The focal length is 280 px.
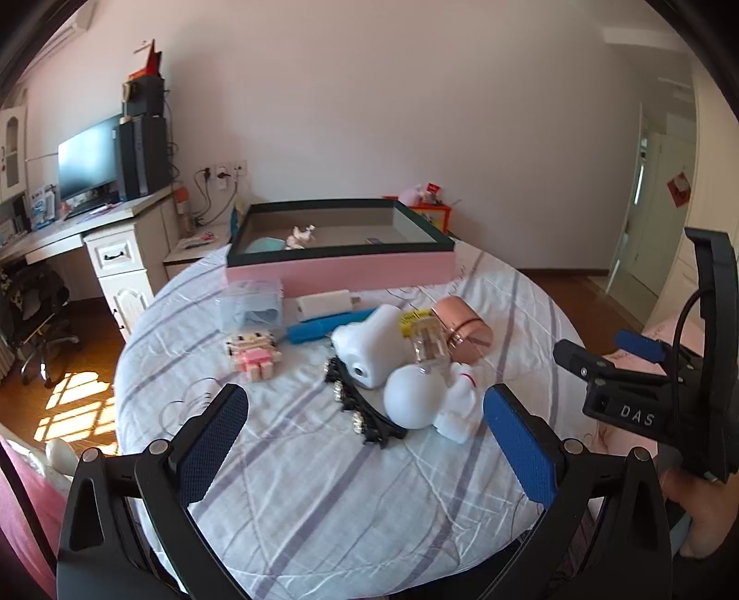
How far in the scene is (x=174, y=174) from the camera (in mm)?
1145

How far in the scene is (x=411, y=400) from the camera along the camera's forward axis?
0.552 ft

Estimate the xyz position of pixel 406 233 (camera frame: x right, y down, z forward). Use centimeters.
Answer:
(7.5, -12.5, 49.2)

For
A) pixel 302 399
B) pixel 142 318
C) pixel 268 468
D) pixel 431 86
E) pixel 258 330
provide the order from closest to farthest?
pixel 268 468, pixel 302 399, pixel 258 330, pixel 142 318, pixel 431 86

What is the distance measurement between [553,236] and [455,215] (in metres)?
1.006

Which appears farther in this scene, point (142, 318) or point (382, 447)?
point (142, 318)

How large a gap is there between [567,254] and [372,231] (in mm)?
2398

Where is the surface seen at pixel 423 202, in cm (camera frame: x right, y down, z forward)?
(31.9, -53.9, 142.5)

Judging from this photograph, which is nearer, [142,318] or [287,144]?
[142,318]

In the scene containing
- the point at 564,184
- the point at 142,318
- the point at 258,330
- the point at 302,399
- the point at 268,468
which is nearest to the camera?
the point at 268,468

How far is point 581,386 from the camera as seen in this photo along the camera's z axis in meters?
0.213

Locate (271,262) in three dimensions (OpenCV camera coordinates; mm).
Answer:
(-101, -46, 299)

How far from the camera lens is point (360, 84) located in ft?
3.732

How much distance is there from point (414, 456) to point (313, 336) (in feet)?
0.461

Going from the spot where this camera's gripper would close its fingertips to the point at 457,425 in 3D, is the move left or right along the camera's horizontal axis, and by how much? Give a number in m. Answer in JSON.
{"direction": "right", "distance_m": 0.060}

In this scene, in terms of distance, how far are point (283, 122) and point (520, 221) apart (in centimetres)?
168.5

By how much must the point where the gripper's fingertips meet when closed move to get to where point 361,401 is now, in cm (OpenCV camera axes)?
(-0.1, 3.4, 6.3)

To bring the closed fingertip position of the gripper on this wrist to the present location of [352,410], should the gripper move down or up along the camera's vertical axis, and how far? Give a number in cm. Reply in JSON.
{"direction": "down", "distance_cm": 4.2}

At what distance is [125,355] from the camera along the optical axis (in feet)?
0.708

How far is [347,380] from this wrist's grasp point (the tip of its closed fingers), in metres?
0.085

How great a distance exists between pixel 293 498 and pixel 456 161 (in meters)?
1.738

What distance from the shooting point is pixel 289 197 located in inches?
54.67

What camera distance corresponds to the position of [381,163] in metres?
1.395

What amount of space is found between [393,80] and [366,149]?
0.431 meters

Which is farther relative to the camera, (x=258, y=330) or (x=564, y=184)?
(x=564, y=184)

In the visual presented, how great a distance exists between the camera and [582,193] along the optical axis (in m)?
1.741

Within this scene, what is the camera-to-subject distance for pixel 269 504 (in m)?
0.130
